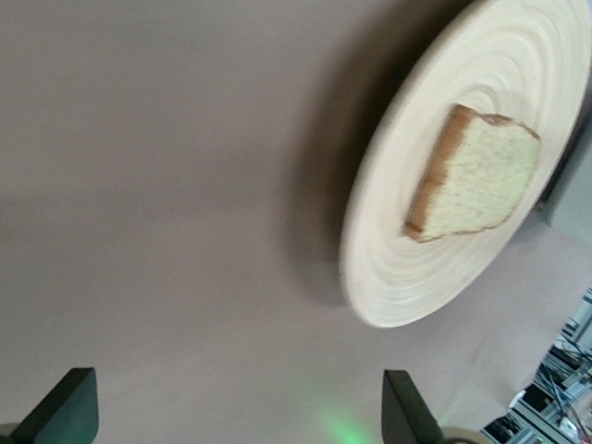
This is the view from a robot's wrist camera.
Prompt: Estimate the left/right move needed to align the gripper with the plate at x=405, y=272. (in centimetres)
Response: Right 12.3 centimetres

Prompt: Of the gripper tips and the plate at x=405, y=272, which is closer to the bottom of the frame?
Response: The gripper tips

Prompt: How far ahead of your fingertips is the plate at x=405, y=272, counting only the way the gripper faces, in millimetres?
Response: Approx. 242 millimetres

